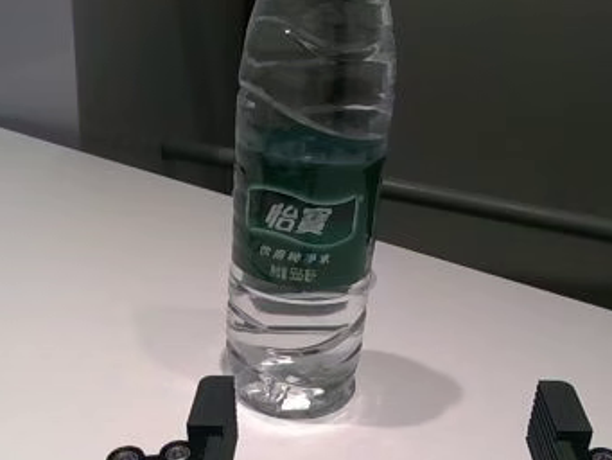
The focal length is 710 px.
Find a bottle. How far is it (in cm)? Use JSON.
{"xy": [320, 60], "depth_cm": 24.2}
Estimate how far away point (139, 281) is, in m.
0.43
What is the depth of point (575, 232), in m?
0.71
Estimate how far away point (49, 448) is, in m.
0.29
